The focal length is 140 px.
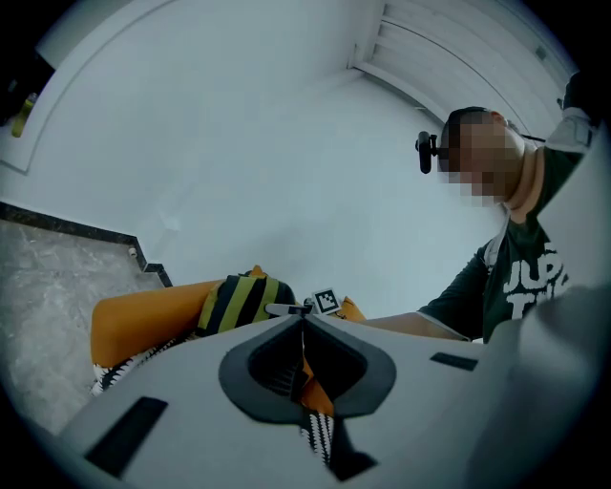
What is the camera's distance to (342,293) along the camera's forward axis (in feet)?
2.51

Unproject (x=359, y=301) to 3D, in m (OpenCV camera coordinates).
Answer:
(0.314, 0.325, 0.761)

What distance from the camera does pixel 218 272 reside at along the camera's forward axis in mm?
772

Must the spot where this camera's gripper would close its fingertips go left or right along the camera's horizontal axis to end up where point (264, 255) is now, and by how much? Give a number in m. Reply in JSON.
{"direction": "left", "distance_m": 0.226}

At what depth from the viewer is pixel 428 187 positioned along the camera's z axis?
2.578ft

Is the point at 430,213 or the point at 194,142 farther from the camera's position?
the point at 430,213

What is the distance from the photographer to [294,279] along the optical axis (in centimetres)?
77.2

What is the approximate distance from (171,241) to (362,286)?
4.130ft

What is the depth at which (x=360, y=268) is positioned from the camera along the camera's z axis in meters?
0.77

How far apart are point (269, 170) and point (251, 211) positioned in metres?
0.28

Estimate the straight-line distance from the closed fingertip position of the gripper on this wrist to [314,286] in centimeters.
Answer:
68.3

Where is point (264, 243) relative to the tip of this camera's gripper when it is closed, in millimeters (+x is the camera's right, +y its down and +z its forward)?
(-227, -61, 675)

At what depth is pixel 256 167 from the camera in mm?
812

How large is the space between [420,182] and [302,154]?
0.83m

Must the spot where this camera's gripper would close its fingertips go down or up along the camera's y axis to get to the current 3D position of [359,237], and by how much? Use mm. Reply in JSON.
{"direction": "up", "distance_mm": 93}

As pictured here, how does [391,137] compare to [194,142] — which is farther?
[391,137]

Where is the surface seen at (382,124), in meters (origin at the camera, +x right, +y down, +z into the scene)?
(0.594, -0.914, 0.828)

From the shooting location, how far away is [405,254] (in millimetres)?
771

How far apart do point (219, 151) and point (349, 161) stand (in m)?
0.87

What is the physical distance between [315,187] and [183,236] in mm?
899

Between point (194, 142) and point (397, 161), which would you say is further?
point (397, 161)

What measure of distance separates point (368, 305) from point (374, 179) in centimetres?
76.5

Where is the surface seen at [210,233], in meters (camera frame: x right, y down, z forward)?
(-0.573, -0.067, 0.789)

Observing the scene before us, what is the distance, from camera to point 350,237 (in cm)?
78.3

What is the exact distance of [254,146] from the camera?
0.82 metres
